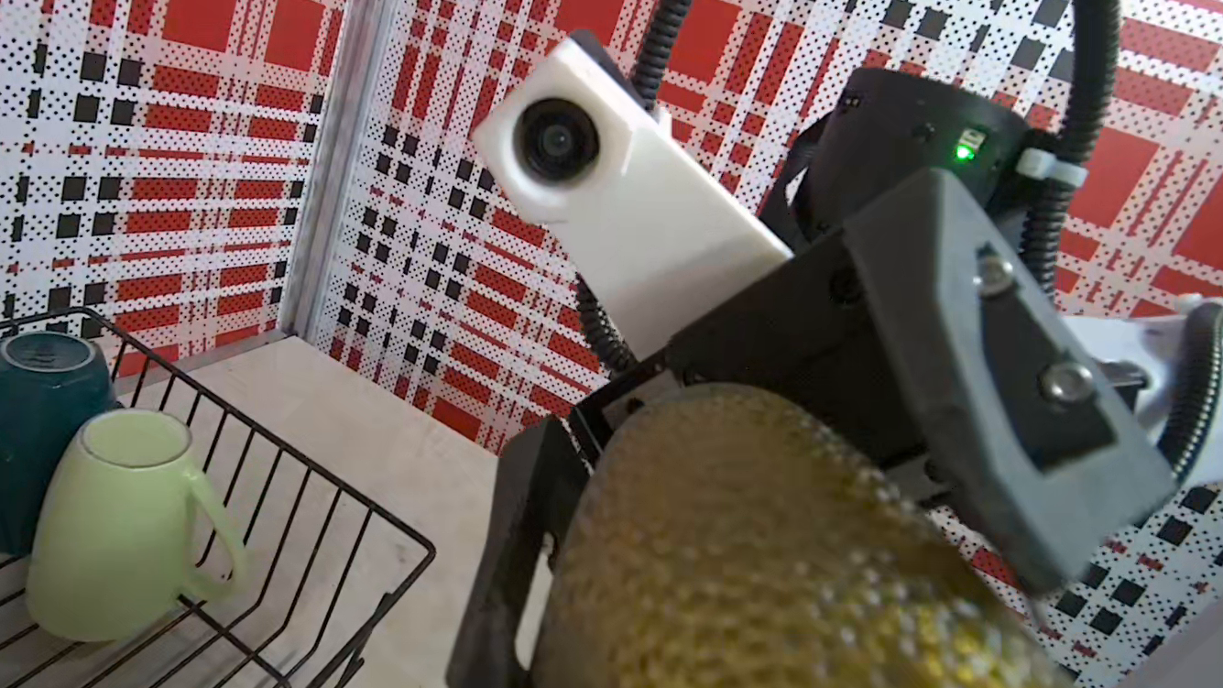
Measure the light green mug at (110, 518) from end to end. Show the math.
True span: about 11.9 cm
Edges: (76, 434), (153, 621)
Span in the image = sqrt((153 - 76)^2 + (621 - 434)^2) = 202 px
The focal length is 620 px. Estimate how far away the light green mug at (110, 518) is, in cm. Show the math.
Depth = focal length * true span / span in the image = 620 * 11.9 / 202 = 36.5 cm
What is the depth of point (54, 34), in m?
0.470
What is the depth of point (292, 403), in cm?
66.5
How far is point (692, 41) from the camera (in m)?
0.623
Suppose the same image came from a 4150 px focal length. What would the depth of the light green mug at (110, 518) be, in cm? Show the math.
Depth = focal length * true span / span in the image = 4150 * 11.9 / 202 = 244.5 cm
